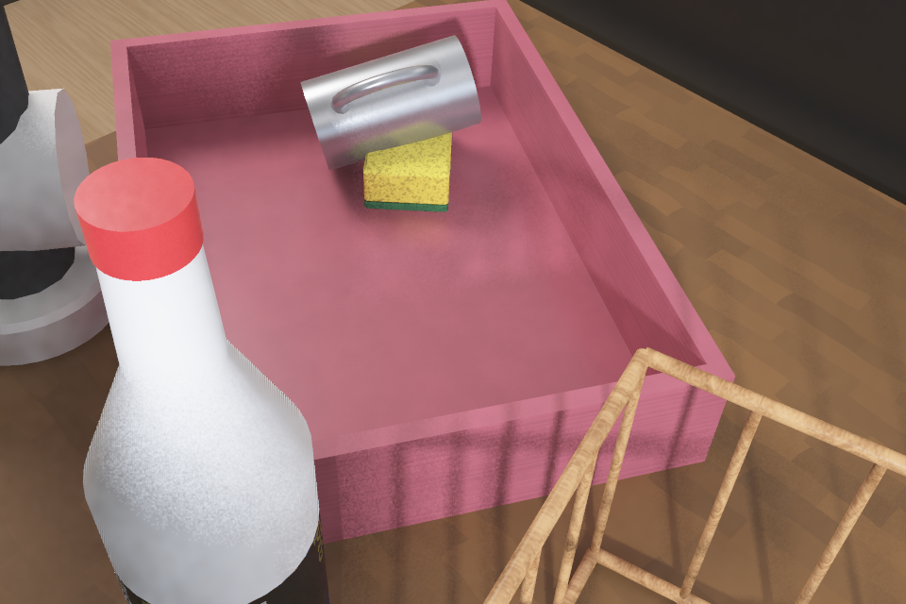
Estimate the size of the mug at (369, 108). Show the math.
Real size: about 11.3 cm
Edges: (314, 126), (471, 77)
Size in pixels = sqrt((471 - 314)^2 + (126 - 77)^2) = 164 px
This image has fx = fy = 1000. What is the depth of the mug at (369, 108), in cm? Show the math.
Depth = focal length * real size / size in pixels = 1000 * 11.3 / 164 = 68.9 cm
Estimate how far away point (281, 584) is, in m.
0.348
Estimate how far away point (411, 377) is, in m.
0.607
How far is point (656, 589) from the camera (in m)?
0.510
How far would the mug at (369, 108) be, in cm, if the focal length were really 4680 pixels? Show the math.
Depth = focal length * real size / size in pixels = 4680 * 11.3 / 164 = 322.5 cm
